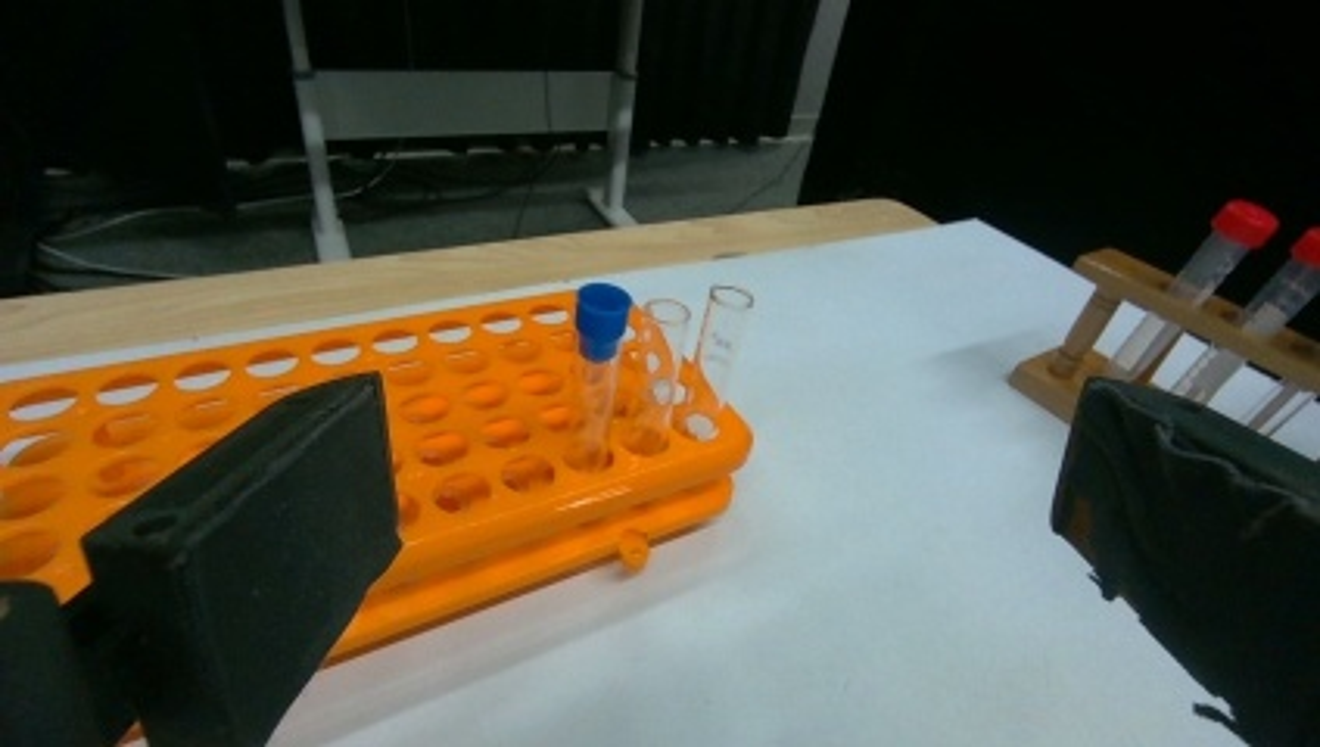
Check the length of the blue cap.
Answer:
around 0.022 m
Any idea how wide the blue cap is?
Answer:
Probably around 0.014 m.
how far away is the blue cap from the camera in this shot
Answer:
Maybe 0.199 m.
